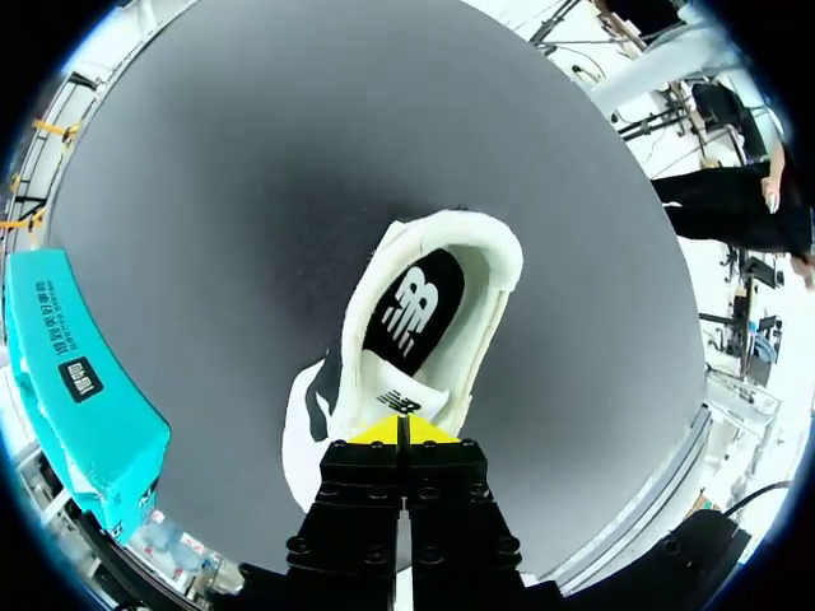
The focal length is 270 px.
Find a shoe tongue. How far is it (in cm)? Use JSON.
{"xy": [391, 391], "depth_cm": 13.9}
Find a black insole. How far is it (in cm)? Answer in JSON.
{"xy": [414, 312], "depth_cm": 18.6}
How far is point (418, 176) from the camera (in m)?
0.213
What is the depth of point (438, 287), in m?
0.183
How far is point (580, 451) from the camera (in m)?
0.288
